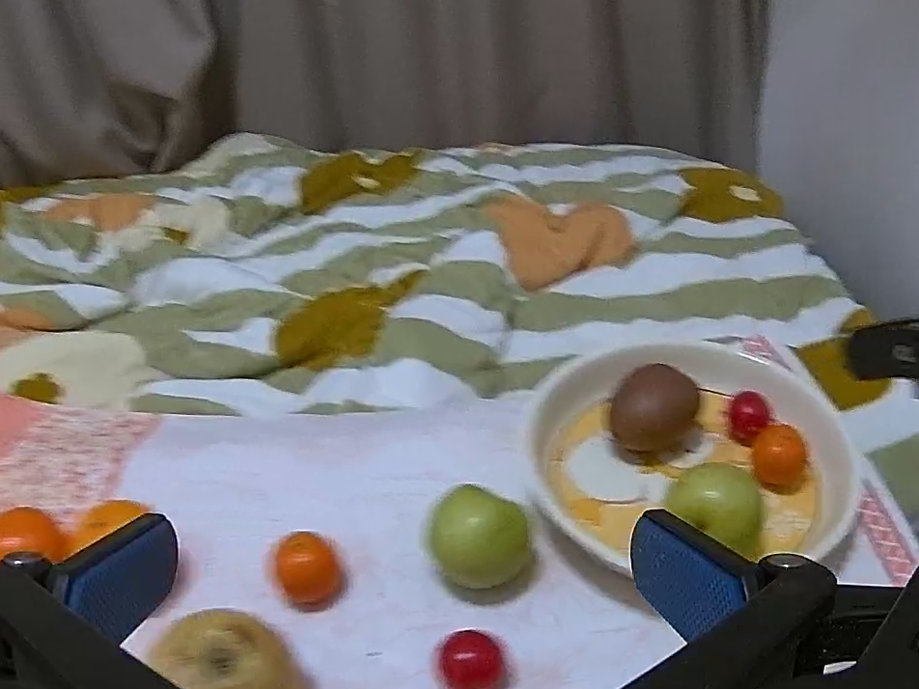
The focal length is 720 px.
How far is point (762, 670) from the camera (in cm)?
7.2
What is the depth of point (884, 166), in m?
0.92
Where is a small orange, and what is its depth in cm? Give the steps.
Position in the image: (309, 566)
Edges: (290, 534), (324, 608)
Size in the image = sqrt((324 - 290)**2 + (608 - 534)**2) = 81 px
True size ~ 4.2 cm
Depth = focal length * true size / size in the image = 720 * 4.2 / 81 = 37.3 cm
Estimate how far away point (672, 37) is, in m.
1.36
